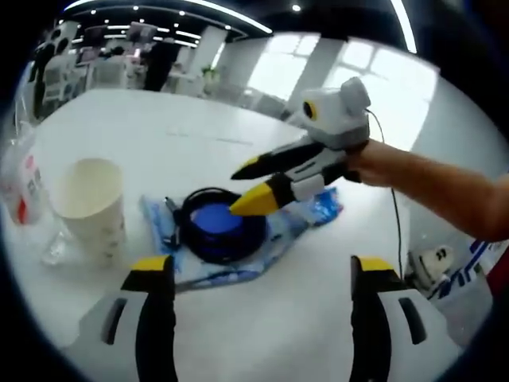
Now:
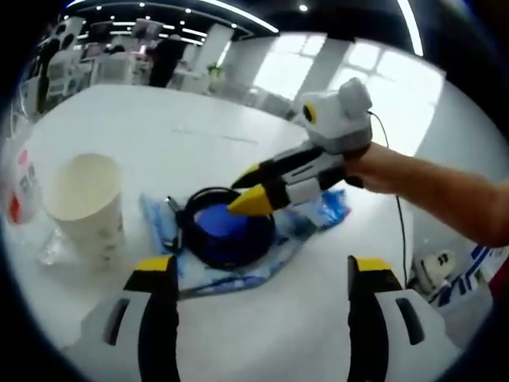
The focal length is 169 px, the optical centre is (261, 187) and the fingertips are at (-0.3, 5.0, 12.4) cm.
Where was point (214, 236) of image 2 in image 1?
[210, 233]
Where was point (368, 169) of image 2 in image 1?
[367, 164]
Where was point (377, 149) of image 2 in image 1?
[374, 144]
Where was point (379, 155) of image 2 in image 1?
[377, 150]
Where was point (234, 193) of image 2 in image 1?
[229, 194]
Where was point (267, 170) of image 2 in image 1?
[266, 163]
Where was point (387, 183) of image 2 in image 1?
[384, 176]
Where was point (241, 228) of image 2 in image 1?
[236, 225]
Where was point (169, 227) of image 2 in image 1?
[168, 225]
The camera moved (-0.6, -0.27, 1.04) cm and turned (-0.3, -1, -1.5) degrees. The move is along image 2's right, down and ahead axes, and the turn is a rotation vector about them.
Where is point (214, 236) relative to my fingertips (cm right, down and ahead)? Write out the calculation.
Same point in image 1: (210, 233)
Lens distortion: small
With the camera's turn undone = (210, 233) rotated by (0.3, 1, 1.5) degrees = (212, 231)
Parallax in y = 231 - 236 = -5 px, too small to triangulate
Estimated depth ≈ 15.6 cm
Right of the camera ≈ -4.6 cm
Down from the camera ≈ 4.9 cm
Offset = (right, down, depth) - fingertips = (-4.6, 4.9, 15.6) - (-0.3, 5.0, 12.4) = (-4.3, -0.1, 3.2) cm
Between the fingers? no
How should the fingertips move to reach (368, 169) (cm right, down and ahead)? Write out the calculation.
Same point in image 1: (367, 164)
Lens distortion: too large to triangulate
Estimated depth ≈ 15.6 cm
Right of the camera ≈ 11.6 cm
Down from the camera ≈ -1.9 cm
Offset = (right, down, depth) - fingertips = (11.6, -1.9, 15.6) - (-0.3, 5.0, 12.4) = (11.9, -6.9, 3.2) cm
Between the fingers? no
